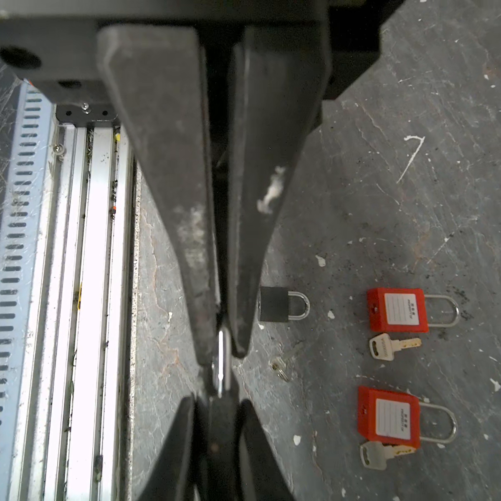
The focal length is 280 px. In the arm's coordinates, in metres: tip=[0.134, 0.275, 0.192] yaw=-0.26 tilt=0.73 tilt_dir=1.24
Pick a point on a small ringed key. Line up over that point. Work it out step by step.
Small ringed key: at (279, 368)
Going straight down, the gripper lands at: (212, 411)
Error right in the image ≈ 0.074 m
Error up in the image ≈ -0.008 m (measured in the arm's xy plane; from this camera angle, the point appears above the landing spot)
Image right, in the arm's axes = (cos(yaw), sin(yaw)) = (cos(-0.26), sin(-0.26)) = (0.966, -0.257)
Image up, in the arm's axes = (-sin(yaw), cos(yaw)) = (0.257, 0.966)
Move = error right × image right + error up × image up = 0.074 × (0.966, -0.257) + (-0.008) × (0.257, 0.966) = (0.069, -0.027) m
Target = tip + move = (0.134, 0.275) + (0.069, -0.027) = (0.203, 0.248) m
Length of the move = √(0.069² + (-0.027)²) = 0.074 m
Lined up before the move (within 0.02 m)? 0.074 ≥ 0.02, so no
